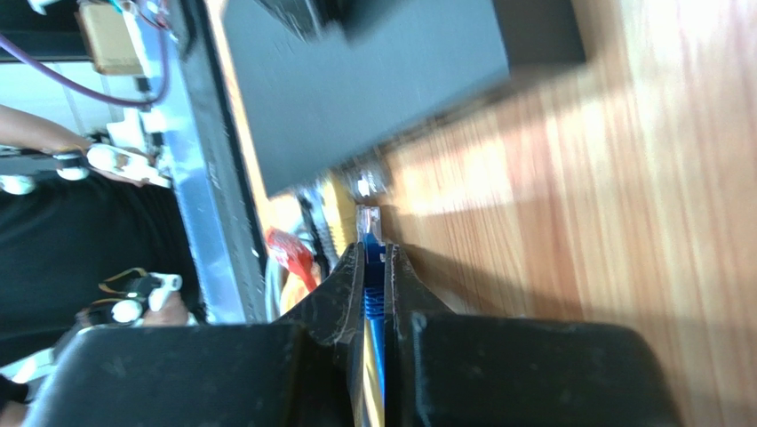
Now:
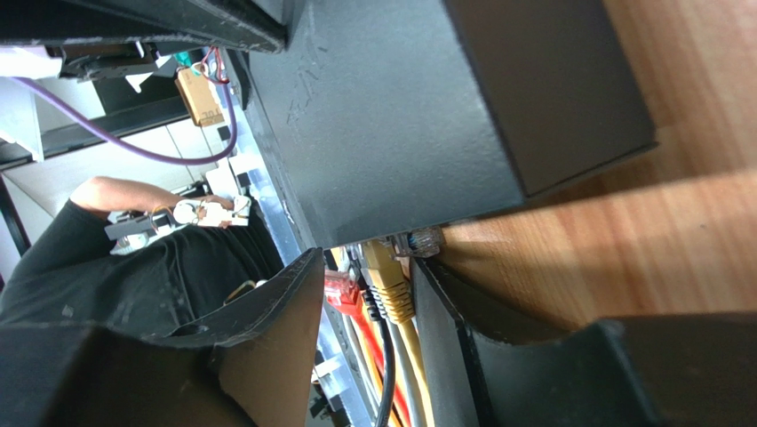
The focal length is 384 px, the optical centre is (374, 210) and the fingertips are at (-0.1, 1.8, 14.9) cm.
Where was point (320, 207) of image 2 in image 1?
[282, 144]
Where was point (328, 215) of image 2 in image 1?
[291, 151]
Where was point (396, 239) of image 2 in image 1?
[351, 182]
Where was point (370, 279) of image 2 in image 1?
[323, 220]
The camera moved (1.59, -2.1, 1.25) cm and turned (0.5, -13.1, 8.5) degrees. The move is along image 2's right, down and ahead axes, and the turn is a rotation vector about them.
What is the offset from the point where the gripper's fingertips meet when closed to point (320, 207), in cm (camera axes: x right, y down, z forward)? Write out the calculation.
Same point in image 1: (282, 144)
Lens distortion: small
Without the rotation = (282, 144) rotated by (-0.5, 13.1, -8.5) degrees = (363, 157)
Shift in y = 157 - 207 = -50 px
Pixels from centre = 157 - 210 = -53 px
Depth = (focal length * move down - pixels from centre * move ahead) / shift = (384 * (-2.1) - (-53) * 1.25) / (-50) = (-806.4 - (-66.25)) / (-50) = -740.15 / (-50) = 14.8 cm
Right of the camera = (x - centre x) * depth / focal length = (320 - 374) * 14.8 / 384 = -2.1 cm
Down from the camera = (y - centre y) * depth / focal length = (207 - 210) * 14.8 / 384 = -0.1 cm
Offset = (right, down, depth) - fingertips = (-2.1, -0.1, 14.8) - (-0.1, 1.8, 14.9) = (-2.0, -1.9, -0.1) cm
Between the fingers? maybe
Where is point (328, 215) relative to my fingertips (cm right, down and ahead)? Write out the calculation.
Same point in image 1: (291, 151)
Lens distortion: small
Without the rotation = (291, 151) rotated by (-0.5, 13.1, -8.5) degrees = (372, 162)
Shift in y = 162 - 215 = -53 px
Pixels from centre = 162 - 210 = -48 px
Depth = (focal length * move down - pixels from centre * move ahead) / shift = (384 * (-2.1) - (-48) * 1.25) / (-53) = (-806.4 - (-60)) / (-53) = -746.4 / (-53) = 14.1 cm
Right of the camera = (x - centre x) * depth / focal length = (328 - 374) * 14.1 / 384 = -1.7 cm
Down from the camera = (y - centre y) * depth / focal length = (215 - 210) * 14.1 / 384 = 0.2 cm
Offset = (right, down, depth) - fingertips = (-1.7, 0.2, 14.1) - (-0.1, 1.8, 14.9) = (-1.6, -1.6, -0.8) cm
Between the fingers? maybe
